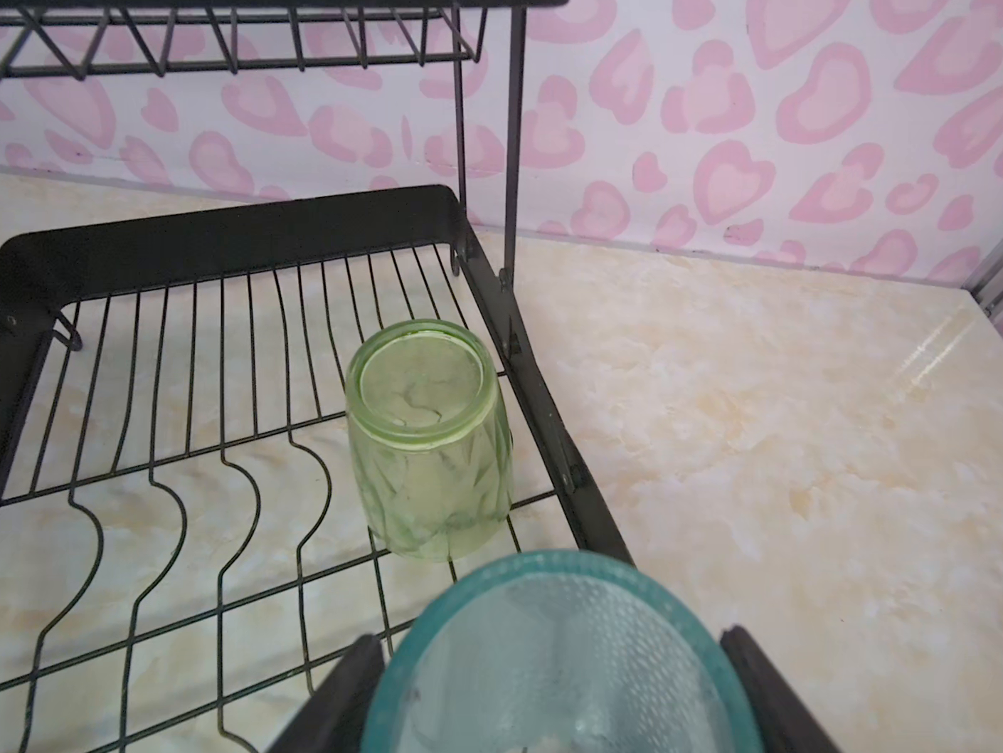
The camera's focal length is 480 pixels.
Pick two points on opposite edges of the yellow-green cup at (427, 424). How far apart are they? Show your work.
Real size ≈ 11.6 cm
Opposite edges: (410, 320), (451, 558)
Size in pixels = √((451 - 410)² + (558 - 320)²) = 242 px
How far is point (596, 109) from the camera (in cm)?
41.4
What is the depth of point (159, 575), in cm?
24.2
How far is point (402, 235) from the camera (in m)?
0.395
